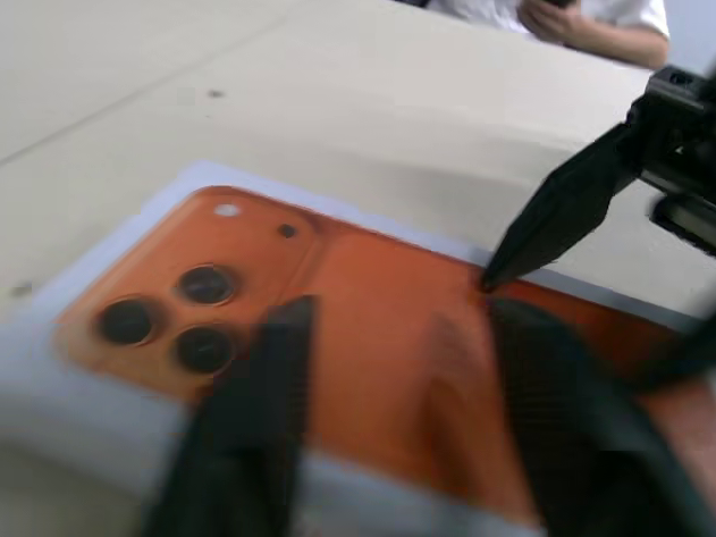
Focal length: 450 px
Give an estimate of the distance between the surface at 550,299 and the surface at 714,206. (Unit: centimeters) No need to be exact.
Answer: I'd say 5 centimeters.
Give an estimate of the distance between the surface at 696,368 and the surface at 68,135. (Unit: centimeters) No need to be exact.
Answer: I'd say 24 centimeters.
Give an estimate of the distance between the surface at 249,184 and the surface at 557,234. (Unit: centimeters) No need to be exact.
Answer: I'd say 11 centimeters.
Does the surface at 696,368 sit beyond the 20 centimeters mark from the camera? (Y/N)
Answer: N
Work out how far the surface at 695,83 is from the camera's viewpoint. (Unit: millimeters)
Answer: 127 millimeters from the camera.
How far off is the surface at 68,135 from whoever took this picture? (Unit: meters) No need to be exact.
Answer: I'd estimate 0.19 meters.
